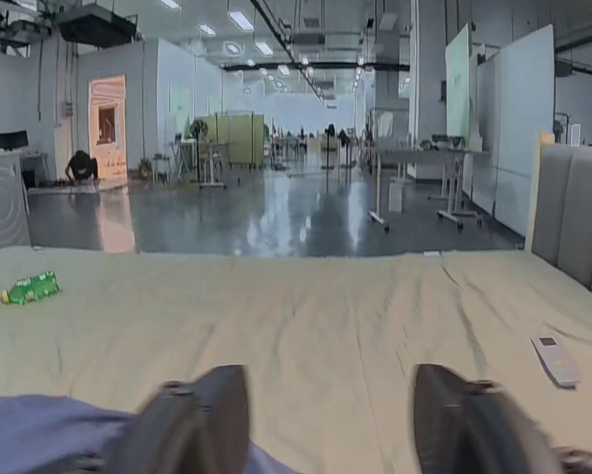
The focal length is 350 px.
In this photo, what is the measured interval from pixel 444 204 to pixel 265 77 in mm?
4879

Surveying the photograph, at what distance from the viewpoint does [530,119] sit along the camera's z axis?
7.609 feet

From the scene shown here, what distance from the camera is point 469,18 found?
4.745m

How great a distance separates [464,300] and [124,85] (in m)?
7.748

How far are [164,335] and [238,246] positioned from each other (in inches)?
88.46

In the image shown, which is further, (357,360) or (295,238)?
(295,238)

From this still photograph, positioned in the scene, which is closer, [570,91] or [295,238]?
[295,238]

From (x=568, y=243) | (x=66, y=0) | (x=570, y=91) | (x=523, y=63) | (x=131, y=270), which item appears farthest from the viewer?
(x=570, y=91)

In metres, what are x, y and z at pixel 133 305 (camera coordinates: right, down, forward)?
(-0.366, 0.155, 0.732)

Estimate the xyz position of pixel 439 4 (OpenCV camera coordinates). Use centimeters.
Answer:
(238.0, -400.7, 476.9)

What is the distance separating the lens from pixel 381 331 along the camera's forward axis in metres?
0.618

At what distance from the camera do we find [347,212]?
3.798m

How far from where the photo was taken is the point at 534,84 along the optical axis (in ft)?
7.205

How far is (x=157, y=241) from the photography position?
3034 millimetres

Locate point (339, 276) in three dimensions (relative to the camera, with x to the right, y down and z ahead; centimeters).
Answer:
(10.9, 10.0, 87.5)

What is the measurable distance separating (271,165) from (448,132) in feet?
12.283

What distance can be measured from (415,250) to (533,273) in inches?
70.72

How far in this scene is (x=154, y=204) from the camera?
456.2 centimetres

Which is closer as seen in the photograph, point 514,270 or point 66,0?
point 514,270

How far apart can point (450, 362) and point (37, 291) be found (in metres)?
0.931

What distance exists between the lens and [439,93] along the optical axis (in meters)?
5.188

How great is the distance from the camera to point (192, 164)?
6432 millimetres

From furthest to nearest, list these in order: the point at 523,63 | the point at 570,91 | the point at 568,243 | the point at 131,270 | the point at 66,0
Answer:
1. the point at 570,91
2. the point at 66,0
3. the point at 523,63
4. the point at 131,270
5. the point at 568,243
